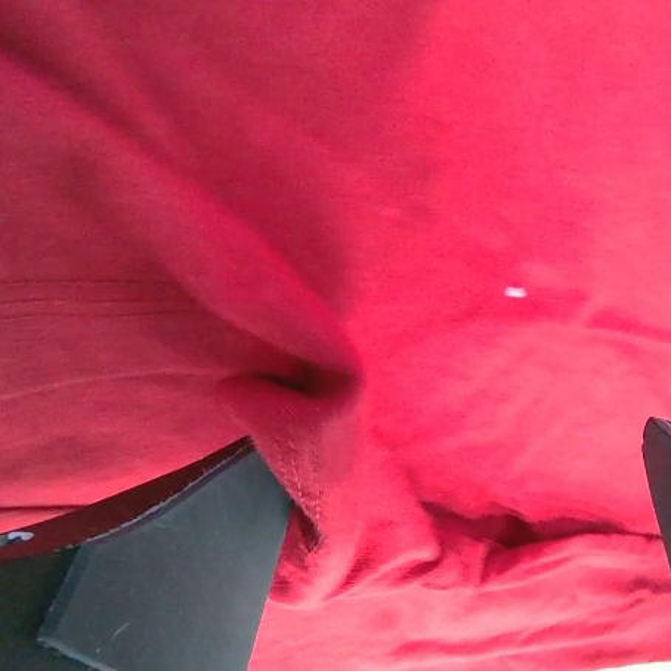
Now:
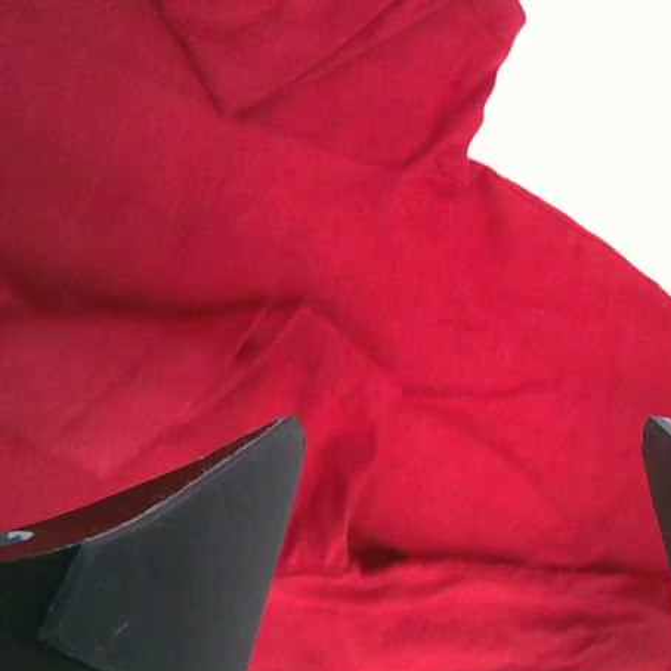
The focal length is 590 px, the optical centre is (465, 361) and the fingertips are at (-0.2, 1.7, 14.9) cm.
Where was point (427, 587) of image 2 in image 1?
[551, 562]
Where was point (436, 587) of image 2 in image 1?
[559, 561]
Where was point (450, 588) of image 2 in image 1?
[569, 561]
